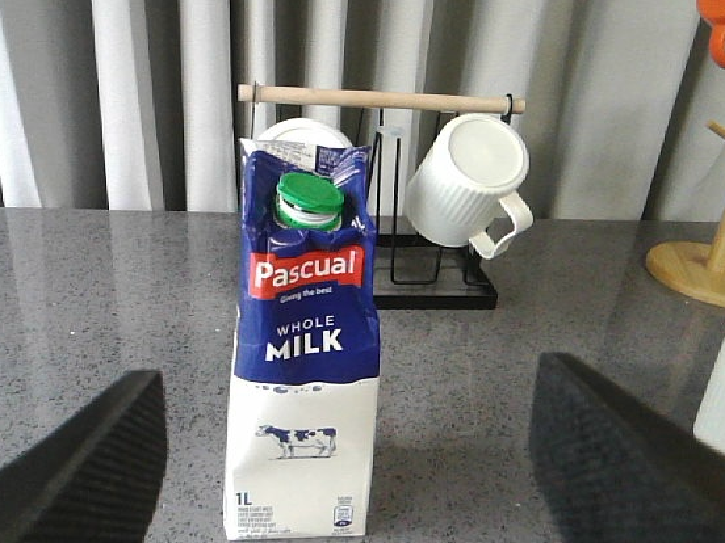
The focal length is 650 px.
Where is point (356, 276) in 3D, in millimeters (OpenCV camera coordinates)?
(-3, 2, 290)

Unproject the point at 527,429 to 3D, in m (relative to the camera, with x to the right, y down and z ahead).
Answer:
(0.115, 0.110, 0.458)

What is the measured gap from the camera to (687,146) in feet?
2.51

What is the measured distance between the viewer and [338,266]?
0.29m

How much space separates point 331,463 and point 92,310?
295 mm

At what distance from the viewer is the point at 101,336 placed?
1.641ft

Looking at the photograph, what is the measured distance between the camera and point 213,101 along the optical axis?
659 mm

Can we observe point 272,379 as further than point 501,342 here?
No

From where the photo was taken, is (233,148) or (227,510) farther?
(233,148)

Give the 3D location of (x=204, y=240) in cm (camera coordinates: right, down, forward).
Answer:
(-16.1, -3.2, 65.8)

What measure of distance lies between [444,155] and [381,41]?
0.23 m

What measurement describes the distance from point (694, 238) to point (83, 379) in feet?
2.21

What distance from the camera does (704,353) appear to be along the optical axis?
54.9 cm

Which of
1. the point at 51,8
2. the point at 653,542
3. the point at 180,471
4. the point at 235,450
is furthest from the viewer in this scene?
the point at 51,8

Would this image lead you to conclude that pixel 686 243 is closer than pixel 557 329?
No

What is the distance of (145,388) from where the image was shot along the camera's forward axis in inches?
4.11

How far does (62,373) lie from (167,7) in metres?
0.39

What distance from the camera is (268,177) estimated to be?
29.3 centimetres

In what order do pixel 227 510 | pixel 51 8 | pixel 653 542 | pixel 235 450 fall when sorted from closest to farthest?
pixel 653 542 < pixel 235 450 < pixel 227 510 < pixel 51 8

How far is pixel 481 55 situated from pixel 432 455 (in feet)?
1.47

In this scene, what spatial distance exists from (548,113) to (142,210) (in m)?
0.48

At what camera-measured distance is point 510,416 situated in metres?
0.46

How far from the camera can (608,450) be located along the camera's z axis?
89 millimetres
